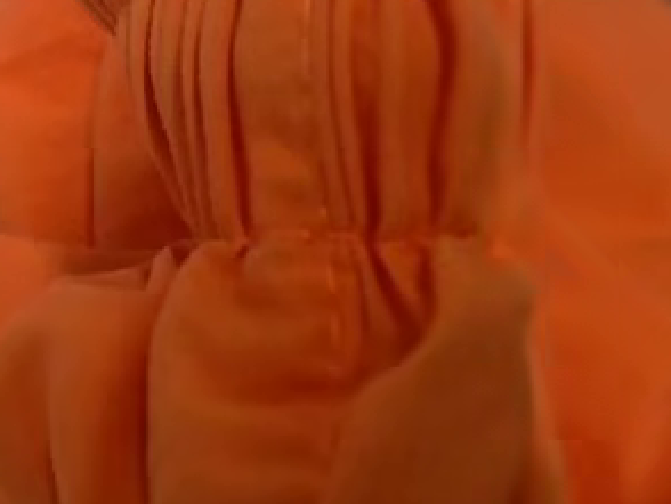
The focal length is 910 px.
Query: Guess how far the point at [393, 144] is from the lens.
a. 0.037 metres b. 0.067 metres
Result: b
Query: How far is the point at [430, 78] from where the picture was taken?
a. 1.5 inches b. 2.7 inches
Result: b
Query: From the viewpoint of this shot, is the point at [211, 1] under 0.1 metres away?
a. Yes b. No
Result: a
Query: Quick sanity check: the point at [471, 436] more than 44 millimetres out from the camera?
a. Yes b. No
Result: a
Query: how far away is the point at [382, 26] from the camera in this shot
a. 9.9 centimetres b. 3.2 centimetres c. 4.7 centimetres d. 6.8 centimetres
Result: d
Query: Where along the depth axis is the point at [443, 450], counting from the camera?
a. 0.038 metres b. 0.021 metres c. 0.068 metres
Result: c
